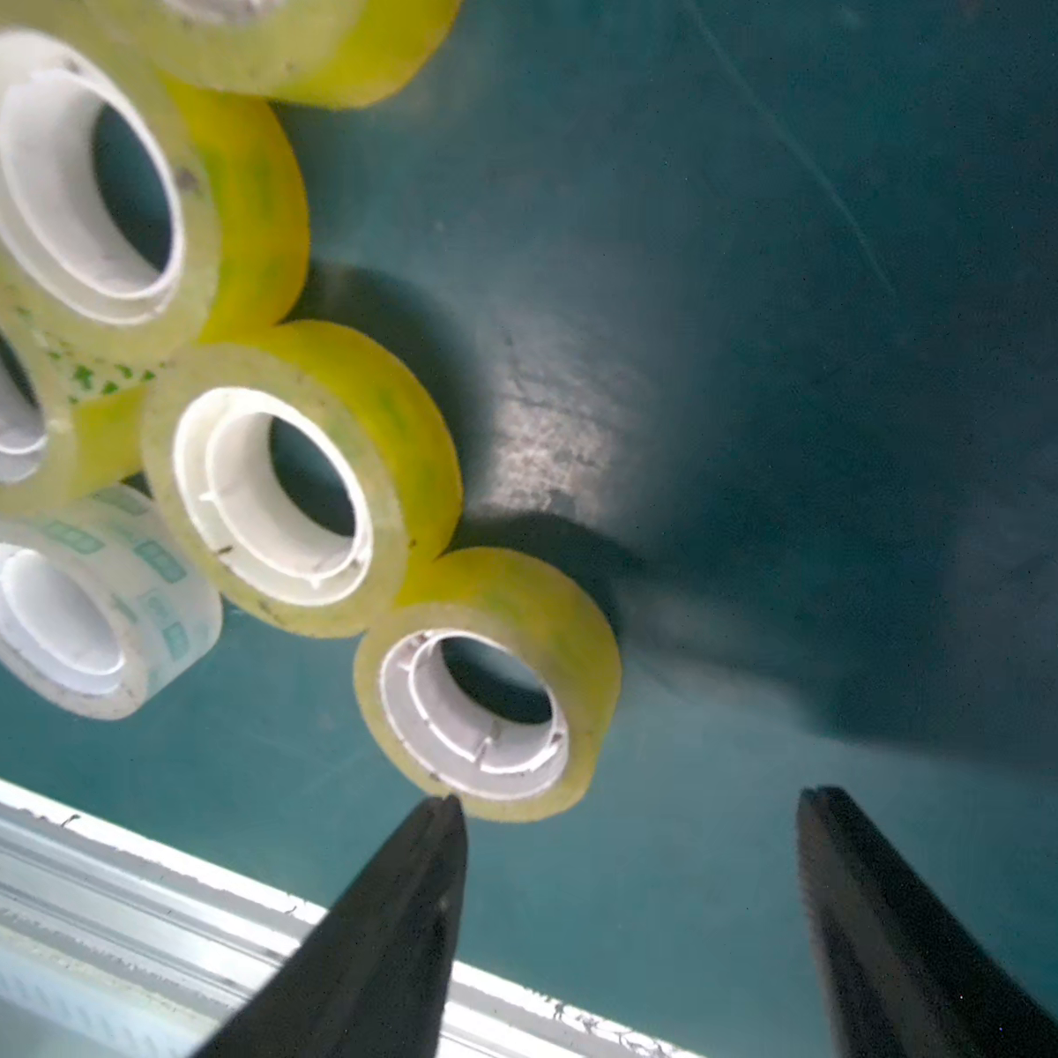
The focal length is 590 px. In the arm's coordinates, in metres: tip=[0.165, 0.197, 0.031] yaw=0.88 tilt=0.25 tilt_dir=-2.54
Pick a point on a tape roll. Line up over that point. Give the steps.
Tape roll: pixel (571, 641)
Where the gripper would land: (648, 732)
Offset right in the image ≈ -0.012 m
Offset up in the image ≈ 0.027 m
Image right, in the arm's axes = (cos(yaw), sin(yaw)) = (cos(0.88), sin(0.88)) = (0.637, 0.771)
Image up, in the arm's axes = (-sin(yaw), cos(yaw)) = (-0.771, 0.637)
Move = offset right × image right + offset up × image up = -0.012 × (0.637, 0.771) + 0.027 × (-0.771, 0.637) = (-0.028, 0.008) m
Goal = tip + move = (0.165, 0.197) + (-0.028, 0.008) = (0.137, 0.205) m
Distance to move = √((-0.028)² + 0.008²) = 0.029 m
Lined up already (within 0.02 m)? 0.029 ≥ 0.02, so no
